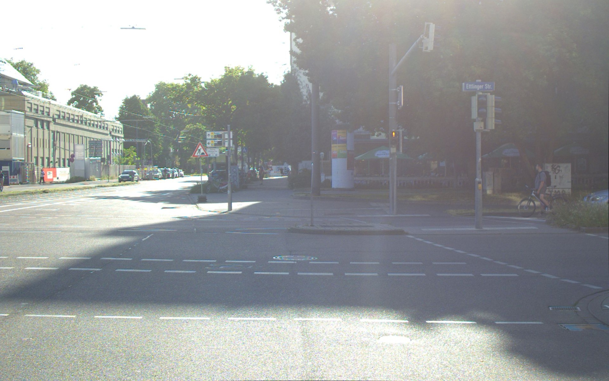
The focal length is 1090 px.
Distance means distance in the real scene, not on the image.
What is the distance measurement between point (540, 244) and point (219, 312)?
11.2 metres

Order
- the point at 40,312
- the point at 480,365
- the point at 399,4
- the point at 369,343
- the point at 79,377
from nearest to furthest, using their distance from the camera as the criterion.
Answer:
the point at 79,377, the point at 480,365, the point at 369,343, the point at 40,312, the point at 399,4

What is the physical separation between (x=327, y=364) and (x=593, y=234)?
16188mm

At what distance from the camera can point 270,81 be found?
7574 centimetres

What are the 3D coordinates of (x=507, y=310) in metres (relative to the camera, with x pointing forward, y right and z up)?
(12.64, 2.39, -1.43)

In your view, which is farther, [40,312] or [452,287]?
[452,287]

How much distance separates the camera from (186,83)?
7963cm

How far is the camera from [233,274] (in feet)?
53.5

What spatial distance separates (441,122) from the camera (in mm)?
48634

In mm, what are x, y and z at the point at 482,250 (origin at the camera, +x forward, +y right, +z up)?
(20747, 3433, -1205)

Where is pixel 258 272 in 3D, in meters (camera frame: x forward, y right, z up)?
(16.58, -0.68, -1.31)

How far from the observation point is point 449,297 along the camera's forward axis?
13881mm

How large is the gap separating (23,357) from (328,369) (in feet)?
8.24

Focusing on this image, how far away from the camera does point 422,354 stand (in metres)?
9.51

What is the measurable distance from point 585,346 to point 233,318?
368cm

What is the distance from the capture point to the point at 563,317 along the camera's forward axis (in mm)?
12007

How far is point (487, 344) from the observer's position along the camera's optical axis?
33.0 feet

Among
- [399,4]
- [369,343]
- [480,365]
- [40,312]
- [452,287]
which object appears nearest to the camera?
[480,365]

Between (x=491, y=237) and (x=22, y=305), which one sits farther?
(x=491, y=237)

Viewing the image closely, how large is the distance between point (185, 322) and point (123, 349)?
1.78m

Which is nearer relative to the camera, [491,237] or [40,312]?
[40,312]

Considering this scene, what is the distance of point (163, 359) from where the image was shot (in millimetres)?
8989

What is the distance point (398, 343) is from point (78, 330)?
3102mm
